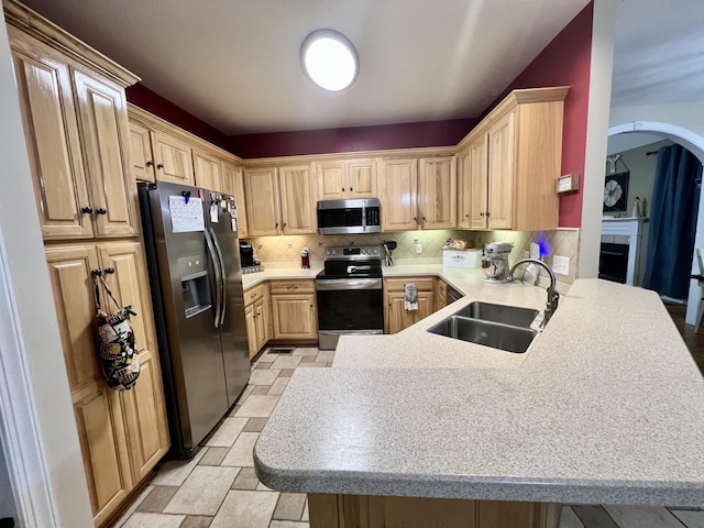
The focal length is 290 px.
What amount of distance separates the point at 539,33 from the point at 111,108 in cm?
262

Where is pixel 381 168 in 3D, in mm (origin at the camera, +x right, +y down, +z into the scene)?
(342, -1115, 3402)

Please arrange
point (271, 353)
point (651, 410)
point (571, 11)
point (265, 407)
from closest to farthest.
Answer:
point (651, 410)
point (571, 11)
point (265, 407)
point (271, 353)

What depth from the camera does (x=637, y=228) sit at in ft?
16.7

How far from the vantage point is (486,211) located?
8.41ft

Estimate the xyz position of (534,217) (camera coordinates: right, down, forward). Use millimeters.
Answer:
(1281, -329, 2043)

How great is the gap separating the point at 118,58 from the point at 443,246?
3483mm

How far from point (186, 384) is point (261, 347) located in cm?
143

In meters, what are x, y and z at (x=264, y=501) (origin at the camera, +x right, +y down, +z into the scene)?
(-0.47, 1.27, 1.55)

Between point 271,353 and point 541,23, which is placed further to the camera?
point 271,353

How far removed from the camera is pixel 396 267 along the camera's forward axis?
11.7 ft

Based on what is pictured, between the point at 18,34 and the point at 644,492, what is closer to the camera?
the point at 644,492

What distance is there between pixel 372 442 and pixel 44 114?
166cm

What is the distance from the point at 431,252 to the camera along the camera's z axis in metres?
3.78

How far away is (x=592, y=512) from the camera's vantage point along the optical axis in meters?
1.42

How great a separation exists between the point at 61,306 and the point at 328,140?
123 inches

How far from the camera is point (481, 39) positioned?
198 centimetres

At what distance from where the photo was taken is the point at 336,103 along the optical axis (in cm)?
290

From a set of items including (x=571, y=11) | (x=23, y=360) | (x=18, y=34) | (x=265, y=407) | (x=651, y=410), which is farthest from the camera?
(x=265, y=407)

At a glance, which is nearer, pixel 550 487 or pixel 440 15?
pixel 550 487

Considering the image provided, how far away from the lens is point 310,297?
3.33 metres

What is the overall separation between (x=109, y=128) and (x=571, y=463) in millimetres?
2072

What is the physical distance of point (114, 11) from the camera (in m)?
1.64
